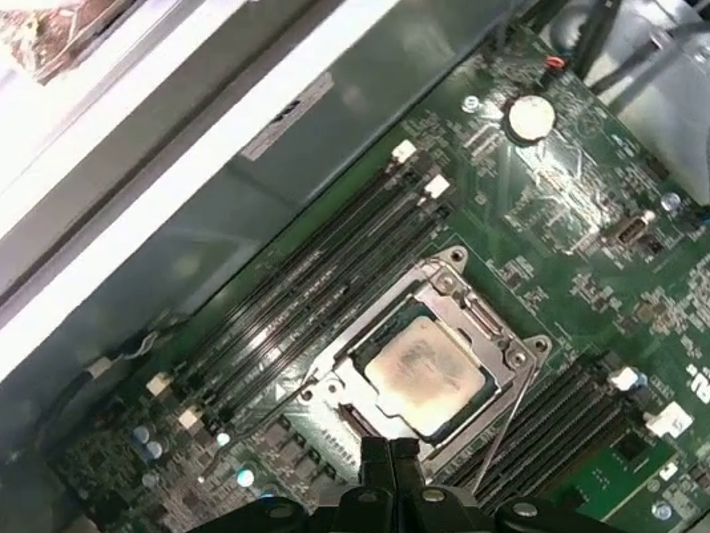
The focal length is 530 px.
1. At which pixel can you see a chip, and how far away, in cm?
427,374, 23 cm
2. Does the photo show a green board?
Yes
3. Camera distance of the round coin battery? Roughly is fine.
23 cm
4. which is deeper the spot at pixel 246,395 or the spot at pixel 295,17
The spot at pixel 246,395
